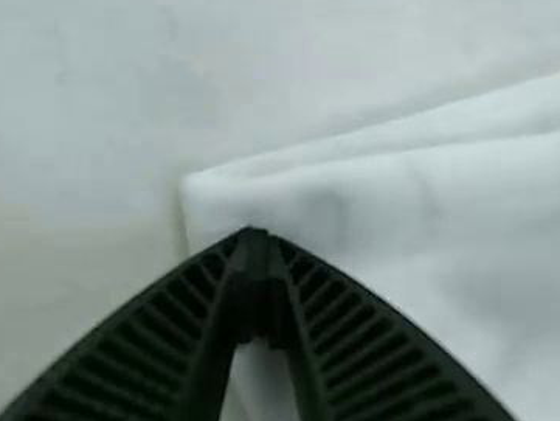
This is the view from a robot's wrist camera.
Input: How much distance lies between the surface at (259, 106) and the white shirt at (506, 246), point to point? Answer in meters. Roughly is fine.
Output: 0.06m
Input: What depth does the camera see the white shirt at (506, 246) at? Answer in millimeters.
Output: 147mm
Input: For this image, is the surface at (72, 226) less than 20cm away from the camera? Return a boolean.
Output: true
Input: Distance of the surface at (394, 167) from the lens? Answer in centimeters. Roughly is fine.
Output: 14cm
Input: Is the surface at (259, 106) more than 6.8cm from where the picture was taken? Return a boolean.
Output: true
